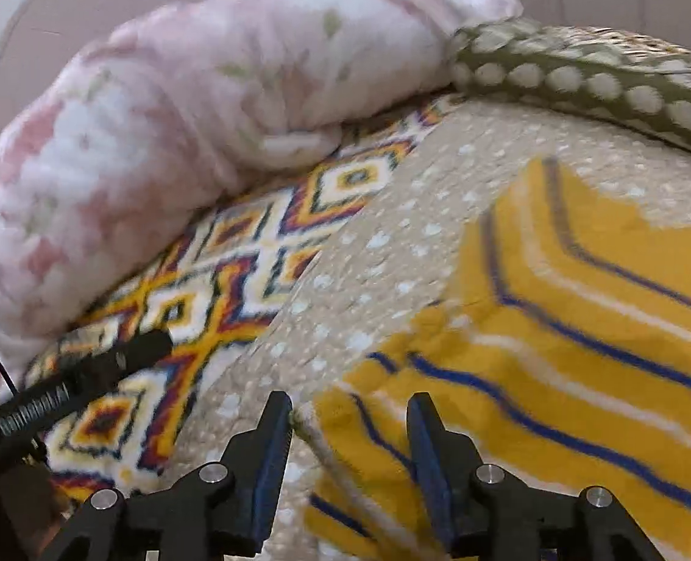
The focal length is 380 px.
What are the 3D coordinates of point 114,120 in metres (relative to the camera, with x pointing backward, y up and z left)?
(-0.315, 0.173, 0.242)

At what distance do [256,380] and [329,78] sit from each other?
1.188 ft

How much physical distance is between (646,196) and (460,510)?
336mm

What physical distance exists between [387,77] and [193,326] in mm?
404

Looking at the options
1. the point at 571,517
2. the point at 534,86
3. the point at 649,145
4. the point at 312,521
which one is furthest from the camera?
the point at 534,86

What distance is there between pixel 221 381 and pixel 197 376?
0.02 metres

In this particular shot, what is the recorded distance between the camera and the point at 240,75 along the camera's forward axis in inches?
13.56

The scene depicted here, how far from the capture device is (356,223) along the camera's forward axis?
310 mm

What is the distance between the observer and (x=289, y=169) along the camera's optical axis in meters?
0.43

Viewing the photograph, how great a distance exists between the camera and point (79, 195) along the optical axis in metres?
0.31

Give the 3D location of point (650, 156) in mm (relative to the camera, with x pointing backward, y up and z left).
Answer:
(-285, 140, -325)

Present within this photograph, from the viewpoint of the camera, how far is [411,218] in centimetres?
29.8

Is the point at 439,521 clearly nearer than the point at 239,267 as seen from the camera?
Yes

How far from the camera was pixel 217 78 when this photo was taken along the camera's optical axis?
1.075 feet

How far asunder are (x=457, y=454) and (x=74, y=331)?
425 mm

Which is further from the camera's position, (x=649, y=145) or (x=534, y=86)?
(x=534, y=86)

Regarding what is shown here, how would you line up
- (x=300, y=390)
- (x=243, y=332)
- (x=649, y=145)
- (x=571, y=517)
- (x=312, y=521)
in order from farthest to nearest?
(x=649, y=145)
(x=243, y=332)
(x=300, y=390)
(x=312, y=521)
(x=571, y=517)

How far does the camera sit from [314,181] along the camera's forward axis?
1.283 feet

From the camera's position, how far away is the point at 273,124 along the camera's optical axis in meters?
0.41

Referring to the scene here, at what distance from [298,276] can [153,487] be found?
0.18 m

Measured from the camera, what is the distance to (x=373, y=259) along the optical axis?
0.898 feet

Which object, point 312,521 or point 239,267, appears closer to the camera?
point 312,521

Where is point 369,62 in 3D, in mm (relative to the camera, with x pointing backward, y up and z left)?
(-423, 283, -31)
